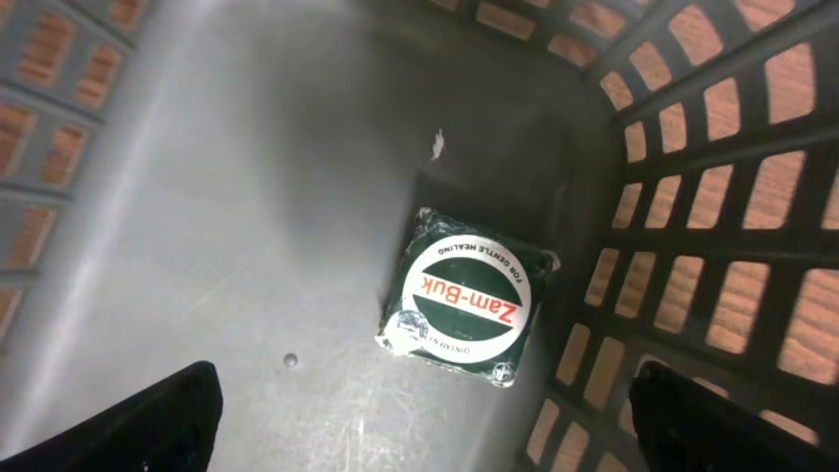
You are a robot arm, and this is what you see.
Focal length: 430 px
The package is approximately 6.1cm in width.
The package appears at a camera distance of 18.1cm.
